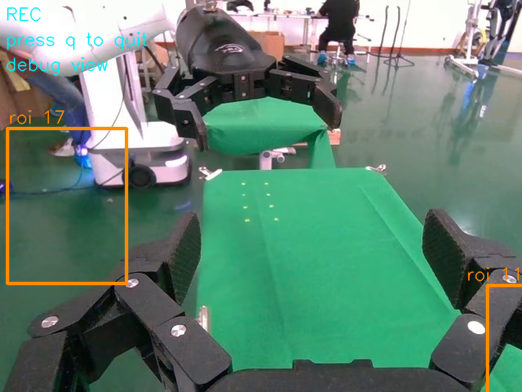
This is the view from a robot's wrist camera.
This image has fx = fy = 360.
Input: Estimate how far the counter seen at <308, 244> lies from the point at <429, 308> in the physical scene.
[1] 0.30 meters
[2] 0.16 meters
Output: [1]
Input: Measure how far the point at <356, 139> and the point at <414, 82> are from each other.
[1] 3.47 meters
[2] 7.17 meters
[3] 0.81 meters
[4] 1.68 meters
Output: [4]
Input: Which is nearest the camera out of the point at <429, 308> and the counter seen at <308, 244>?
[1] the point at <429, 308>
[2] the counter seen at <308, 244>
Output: [1]
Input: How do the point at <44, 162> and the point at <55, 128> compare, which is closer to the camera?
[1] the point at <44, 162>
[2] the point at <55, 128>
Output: [1]
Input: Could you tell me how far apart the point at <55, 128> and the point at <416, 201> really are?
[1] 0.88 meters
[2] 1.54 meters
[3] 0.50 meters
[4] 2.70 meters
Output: [4]
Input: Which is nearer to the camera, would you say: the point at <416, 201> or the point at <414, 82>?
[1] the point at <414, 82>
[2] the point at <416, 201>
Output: [2]
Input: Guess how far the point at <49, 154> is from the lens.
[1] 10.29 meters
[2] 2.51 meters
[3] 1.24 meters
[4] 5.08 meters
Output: [2]
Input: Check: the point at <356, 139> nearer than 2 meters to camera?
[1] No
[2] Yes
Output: [1]
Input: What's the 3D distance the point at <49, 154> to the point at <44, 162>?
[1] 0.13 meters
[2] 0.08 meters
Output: [1]
